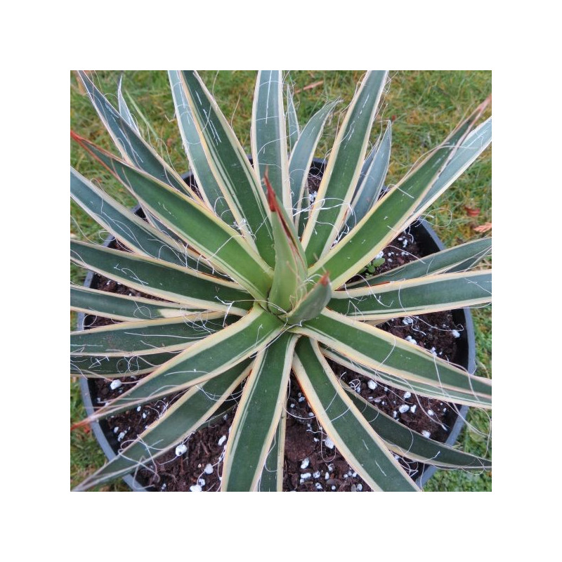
<question>In this picture, how far from the camera is the surface at (444, 341)? Give it in mm.</question>
<answer>472mm</answer>
<question>Which is the more distant of the black plastic pot and the surface at (441, 379)?</question>
<answer>The black plastic pot</answer>
<question>Camera distance of the green leaf seen at (391, 355)? Give it in mm.</question>
<answer>358mm</answer>
<question>how far away is the spiky leaf cluster from the camera in this shot
Give it in mm.</question>
<answer>382mm</answer>
<question>What distance separates the green leaf seen at (391, 355) from the black plastic pot seen at (459, 358)? Give it in mm.</question>
<answer>131mm</answer>
